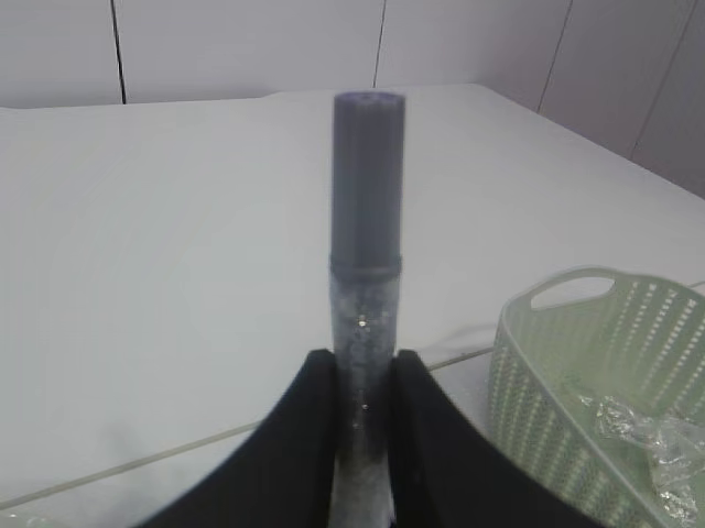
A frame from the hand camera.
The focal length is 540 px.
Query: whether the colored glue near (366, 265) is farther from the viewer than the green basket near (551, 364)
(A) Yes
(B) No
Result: (B) No
